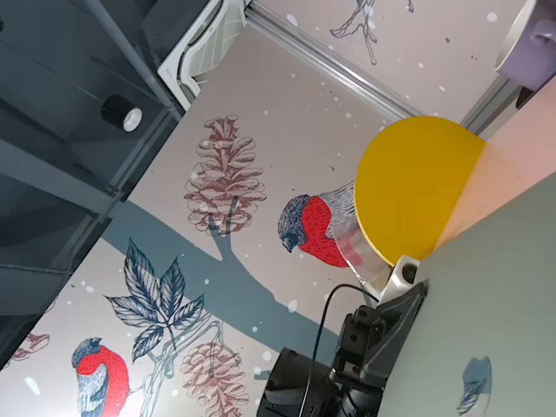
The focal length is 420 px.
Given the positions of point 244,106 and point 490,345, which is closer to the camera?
point 490,345

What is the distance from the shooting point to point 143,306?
89.1 centimetres

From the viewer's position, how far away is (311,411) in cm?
40.3

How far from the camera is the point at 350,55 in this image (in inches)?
34.99

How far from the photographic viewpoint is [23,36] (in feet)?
9.701

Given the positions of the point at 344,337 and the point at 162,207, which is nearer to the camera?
the point at 344,337

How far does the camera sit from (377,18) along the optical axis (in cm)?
75.1

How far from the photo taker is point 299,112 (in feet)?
3.053

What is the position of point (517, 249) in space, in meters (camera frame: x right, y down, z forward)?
(0.133, 0.021, 0.206)

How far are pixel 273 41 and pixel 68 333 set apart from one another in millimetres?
681

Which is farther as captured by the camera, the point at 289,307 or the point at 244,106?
the point at 244,106

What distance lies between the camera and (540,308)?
0.532ft

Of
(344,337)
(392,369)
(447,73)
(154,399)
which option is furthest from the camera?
(154,399)

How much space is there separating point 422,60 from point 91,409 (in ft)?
2.830

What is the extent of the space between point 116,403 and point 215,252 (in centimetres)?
31.0

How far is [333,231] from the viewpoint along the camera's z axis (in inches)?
34.52

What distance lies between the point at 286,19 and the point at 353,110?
225 mm

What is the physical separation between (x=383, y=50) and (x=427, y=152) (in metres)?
0.374

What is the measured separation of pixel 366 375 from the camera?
0.338 m

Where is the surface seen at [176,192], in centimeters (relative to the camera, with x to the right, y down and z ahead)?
(-19.2, -2.9, 92.9)

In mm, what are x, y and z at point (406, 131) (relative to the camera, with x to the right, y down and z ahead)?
(169, -93, 518)

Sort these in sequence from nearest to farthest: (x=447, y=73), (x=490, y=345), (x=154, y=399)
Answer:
1. (x=490, y=345)
2. (x=447, y=73)
3. (x=154, y=399)

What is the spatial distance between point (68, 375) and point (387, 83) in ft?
2.685
